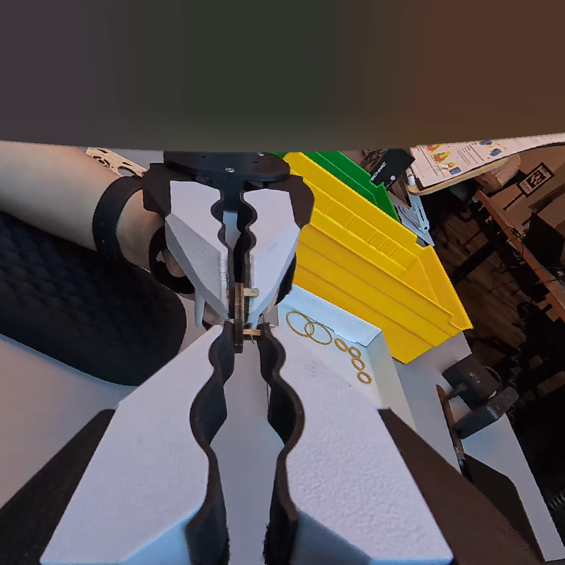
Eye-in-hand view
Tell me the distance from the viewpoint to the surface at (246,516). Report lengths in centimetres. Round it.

28 centimetres.

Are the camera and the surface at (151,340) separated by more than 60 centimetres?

No.

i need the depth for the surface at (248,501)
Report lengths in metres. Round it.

0.29 metres.

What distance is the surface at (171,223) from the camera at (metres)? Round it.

0.19 metres.

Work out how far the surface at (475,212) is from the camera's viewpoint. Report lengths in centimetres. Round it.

337 centimetres.

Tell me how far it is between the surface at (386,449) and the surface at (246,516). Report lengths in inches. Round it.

10 inches.

